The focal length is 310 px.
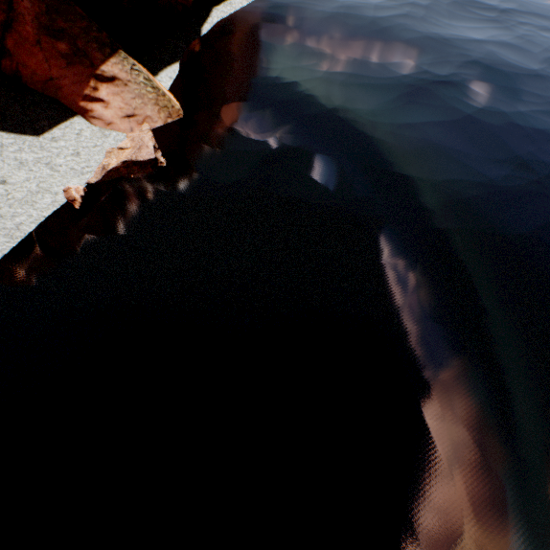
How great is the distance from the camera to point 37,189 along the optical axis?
372 inches

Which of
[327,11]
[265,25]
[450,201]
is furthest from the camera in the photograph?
[327,11]

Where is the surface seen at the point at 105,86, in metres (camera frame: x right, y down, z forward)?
(-6.51, -7.22, 11.68)

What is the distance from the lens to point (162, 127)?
12.3m

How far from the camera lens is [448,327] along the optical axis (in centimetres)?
863

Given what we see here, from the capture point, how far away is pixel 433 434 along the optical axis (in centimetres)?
701

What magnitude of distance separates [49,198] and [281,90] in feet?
36.9

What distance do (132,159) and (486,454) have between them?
1299 cm

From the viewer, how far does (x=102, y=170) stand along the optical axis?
10347 millimetres

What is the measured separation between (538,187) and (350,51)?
12.8 meters

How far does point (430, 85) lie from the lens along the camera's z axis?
1690cm

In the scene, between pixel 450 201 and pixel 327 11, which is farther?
pixel 327 11

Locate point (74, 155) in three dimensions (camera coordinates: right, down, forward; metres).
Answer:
(-6.96, -4.12, 10.44)

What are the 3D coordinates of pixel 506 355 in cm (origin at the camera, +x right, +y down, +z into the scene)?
(613, 216, 834)

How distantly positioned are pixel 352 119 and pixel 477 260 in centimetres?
828

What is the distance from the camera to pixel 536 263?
1033cm

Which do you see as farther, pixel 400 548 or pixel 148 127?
pixel 148 127

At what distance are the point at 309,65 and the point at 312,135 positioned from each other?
258 inches

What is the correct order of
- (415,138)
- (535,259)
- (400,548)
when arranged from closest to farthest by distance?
1. (400,548)
2. (535,259)
3. (415,138)

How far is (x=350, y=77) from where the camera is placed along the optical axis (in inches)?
651

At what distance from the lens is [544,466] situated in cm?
692

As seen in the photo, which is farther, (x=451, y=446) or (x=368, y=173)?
(x=368, y=173)

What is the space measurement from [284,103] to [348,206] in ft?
22.1
